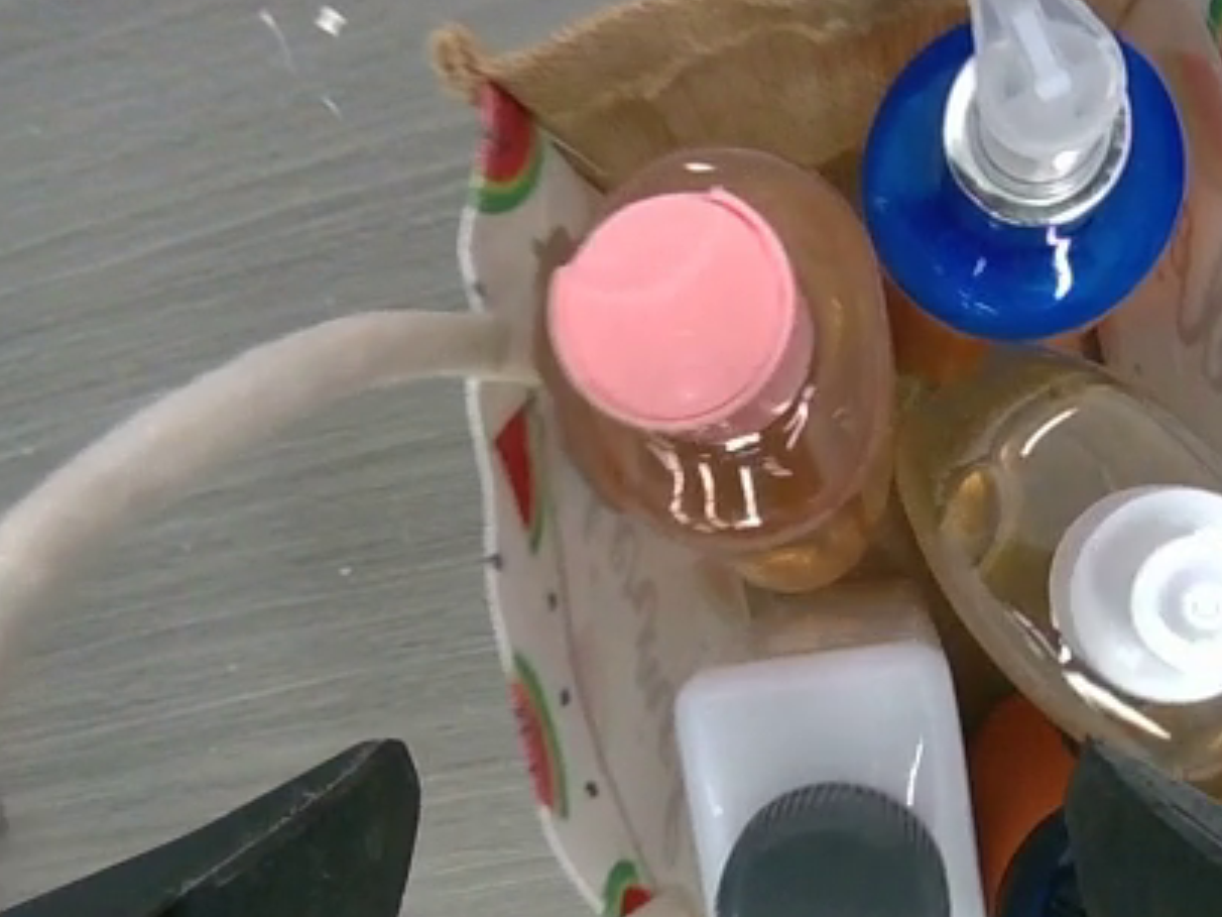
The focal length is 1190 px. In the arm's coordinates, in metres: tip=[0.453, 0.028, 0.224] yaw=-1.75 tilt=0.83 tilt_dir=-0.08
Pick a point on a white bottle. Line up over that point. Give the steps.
White bottle: at (833, 888)
Going straight down, the gripper lands at: (768, 726)
Offset right in the picture: about 0.011 m
Offset up in the picture: about -0.022 m
Picture right, in the arm's axes = (cos(yaw), sin(yaw)) = (cos(-1.75), sin(-1.75)) = (-0.178, -0.984)
Picture up, in the arm's axes = (-sin(yaw), cos(yaw)) = (0.984, -0.178)
Move = offset right * picture right + offset up * picture up = 0.011 * (-0.178, -0.984) + (-0.022) * (0.984, -0.178) = (-0.024, -0.007) m
Target = tip + move = (0.453, 0.028) + (-0.024, -0.007) = (0.429, 0.021) m
Distance to move = sqrt((-0.024)^2 + (-0.007)^2) = 0.025 m
Lined up before the move (within 0.02 m)? 0.025 >= 0.02, so no
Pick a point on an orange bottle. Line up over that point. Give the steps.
Orange bottle: at (1020, 782)
Going straight down, the gripper lands at: (768, 726)
Offset right in the picture: about 0.046 m
Offset up in the picture: about -0.020 m
Picture right, in the arm's axes = (cos(yaw), sin(yaw)) = (cos(-1.75), sin(-1.75)) = (-0.178, -0.984)
Picture up, in the arm's axes = (-sin(yaw), cos(yaw)) = (0.984, -0.178)
Move = offset right * picture right + offset up * picture up = 0.046 * (-0.178, -0.984) + (-0.020) * (0.984, -0.178) = (-0.028, -0.042) m
Target = tip + move = (0.453, 0.028) + (-0.028, -0.042) = (0.425, -0.014) m
Distance to move = sqrt((-0.028)^2 + (-0.042)^2) = 0.050 m
Lined up before the move (within 0.02 m)? 0.050 >= 0.02, so no
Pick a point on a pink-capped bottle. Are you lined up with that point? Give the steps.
Pink-capped bottle: at (688, 340)
Going straight down, the gripper lands at: (768, 726)
Offset right in the picture: about -0.005 m
Offset up in the picture: about 0.052 m
Picture right, in the arm's axes = (cos(yaw), sin(yaw)) = (cos(-1.75), sin(-1.75)) = (-0.178, -0.984)
Picture up, in the arm's axes = (-sin(yaw), cos(yaw)) = (0.984, -0.178)
Move = offset right * picture right + offset up * picture up = -0.005 * (-0.178, -0.984) + 0.052 * (0.984, -0.178) = (0.052, -0.004) m
Target = tip + move = (0.453, 0.028) + (0.052, -0.004) = (0.505, 0.024) m
Distance to move = sqrt(0.052^2 + (-0.004)^2) = 0.052 m
Lined up (within 0.02 m)? 0.052 >= 0.02, so no
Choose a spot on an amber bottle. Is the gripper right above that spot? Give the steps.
Amber bottle: at (1135, 597)
Going straight down, the gripper lands at: (768, 726)
Offset right in the picture: about 0.052 m
Offset up in the picture: about 0.021 m
Picture right, in the arm's axes = (cos(yaw), sin(yaw)) = (cos(-1.75), sin(-1.75)) = (-0.178, -0.984)
Picture up, in the arm's axes = (-sin(yaw), cos(yaw)) = (0.984, -0.178)
Move = offset right * picture right + offset up * picture up = 0.052 * (-0.178, -0.984) + 0.021 * (0.984, -0.178) = (0.011, -0.055) m
Target = tip + move = (0.453, 0.028) + (0.011, -0.055) = (0.464, -0.027) m
Distance to move = sqrt(0.011^2 + (-0.055)^2) = 0.056 m
Lined up (within 0.02 m)? 0.056 >= 0.02, so no
